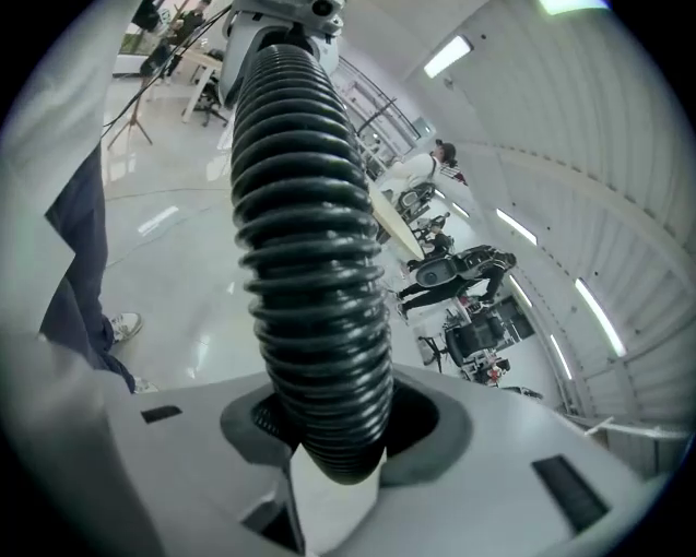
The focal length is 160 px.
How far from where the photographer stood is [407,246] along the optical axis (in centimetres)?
75.9

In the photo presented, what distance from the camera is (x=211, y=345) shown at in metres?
0.56

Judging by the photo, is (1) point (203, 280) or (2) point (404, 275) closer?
(1) point (203, 280)

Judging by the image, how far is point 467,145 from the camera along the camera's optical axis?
2.46 metres

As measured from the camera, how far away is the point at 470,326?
2058mm

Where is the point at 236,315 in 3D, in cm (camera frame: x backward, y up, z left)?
(-70.9, -17.8, 54.6)

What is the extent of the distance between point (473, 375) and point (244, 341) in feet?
15.65

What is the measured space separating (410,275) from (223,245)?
11.209 feet

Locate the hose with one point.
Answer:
(310, 250)

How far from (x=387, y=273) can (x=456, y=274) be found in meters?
1.20

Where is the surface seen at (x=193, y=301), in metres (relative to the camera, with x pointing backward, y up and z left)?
(-0.578, -0.102, 0.692)

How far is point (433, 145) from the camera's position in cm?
295.4

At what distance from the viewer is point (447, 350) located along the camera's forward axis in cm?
202.3

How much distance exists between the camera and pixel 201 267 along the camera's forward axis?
0.67 metres

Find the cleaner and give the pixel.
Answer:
(326,436)

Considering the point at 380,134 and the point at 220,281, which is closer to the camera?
the point at 220,281

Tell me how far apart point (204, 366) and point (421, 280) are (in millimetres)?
1810

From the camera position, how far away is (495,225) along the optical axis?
3.63 metres

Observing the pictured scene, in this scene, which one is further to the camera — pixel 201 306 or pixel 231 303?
pixel 231 303
